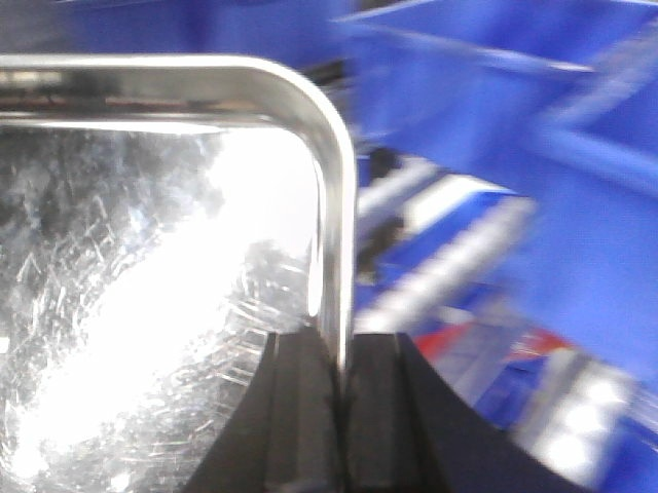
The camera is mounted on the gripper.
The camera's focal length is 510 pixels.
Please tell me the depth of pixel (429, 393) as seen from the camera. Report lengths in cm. 9.2 cm
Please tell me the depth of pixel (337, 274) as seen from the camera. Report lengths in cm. 13.5 cm
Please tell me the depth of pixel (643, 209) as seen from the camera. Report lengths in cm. 31.4 cm
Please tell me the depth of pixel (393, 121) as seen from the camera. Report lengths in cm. 67.6 cm
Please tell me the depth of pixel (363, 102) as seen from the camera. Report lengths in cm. 70.3 cm
